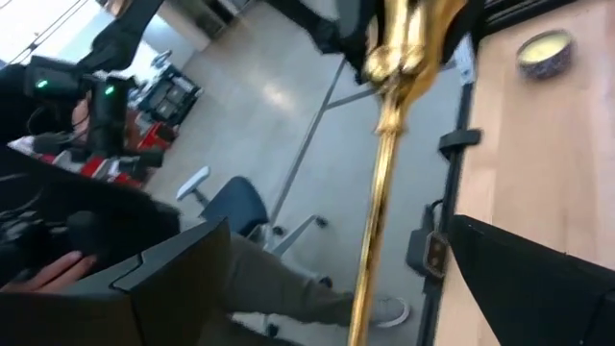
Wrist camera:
[request] Whether the gold holder seen at (402,62) is to the gripper's right.
[reply] yes
[request] In the image, to point at the gold holder seen at (402,62), up or down for the end effector?
[reply] up
